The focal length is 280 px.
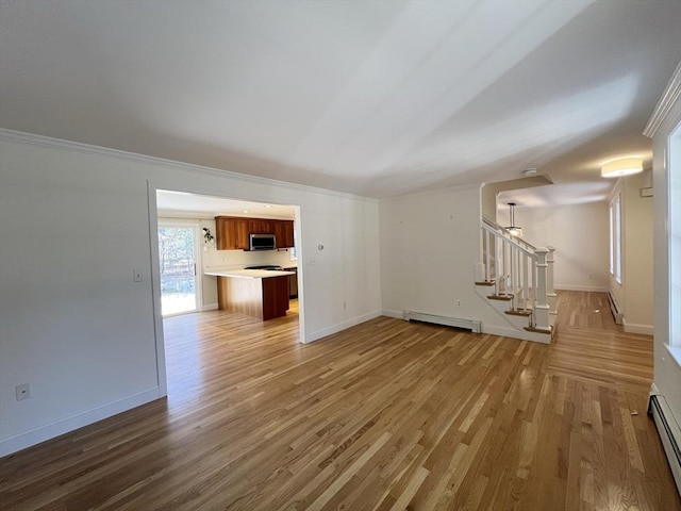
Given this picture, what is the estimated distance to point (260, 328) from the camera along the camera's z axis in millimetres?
5113

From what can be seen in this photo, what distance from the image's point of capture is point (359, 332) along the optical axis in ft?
15.3

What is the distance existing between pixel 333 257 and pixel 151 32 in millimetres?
3670

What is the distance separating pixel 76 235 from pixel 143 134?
41.4 inches

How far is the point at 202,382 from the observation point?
3.09 meters

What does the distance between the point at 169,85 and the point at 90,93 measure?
19.2 inches

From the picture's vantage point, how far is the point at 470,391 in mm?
2707

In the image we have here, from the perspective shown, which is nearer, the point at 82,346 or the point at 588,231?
the point at 82,346

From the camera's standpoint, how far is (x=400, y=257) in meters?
5.38

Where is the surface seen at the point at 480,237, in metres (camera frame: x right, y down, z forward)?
(2.22, -0.28, 4.44)

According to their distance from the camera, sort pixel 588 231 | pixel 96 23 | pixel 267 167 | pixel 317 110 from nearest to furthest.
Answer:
pixel 96 23
pixel 317 110
pixel 267 167
pixel 588 231

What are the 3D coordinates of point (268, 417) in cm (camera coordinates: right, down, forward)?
(-62, 139, 240)

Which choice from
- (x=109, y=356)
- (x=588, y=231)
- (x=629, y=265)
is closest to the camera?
(x=109, y=356)

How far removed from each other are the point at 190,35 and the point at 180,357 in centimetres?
379

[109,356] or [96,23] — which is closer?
[96,23]

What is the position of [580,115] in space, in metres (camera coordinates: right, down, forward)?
(1.98, -1.16, 2.31)

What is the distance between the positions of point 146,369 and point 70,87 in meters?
2.41

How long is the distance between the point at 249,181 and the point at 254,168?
36 cm

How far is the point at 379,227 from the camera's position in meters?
5.68

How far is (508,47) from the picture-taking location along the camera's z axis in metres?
1.53

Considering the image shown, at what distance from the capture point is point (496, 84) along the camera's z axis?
1854 millimetres

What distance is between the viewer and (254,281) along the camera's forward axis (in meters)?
5.80

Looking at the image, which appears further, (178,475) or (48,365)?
(48,365)
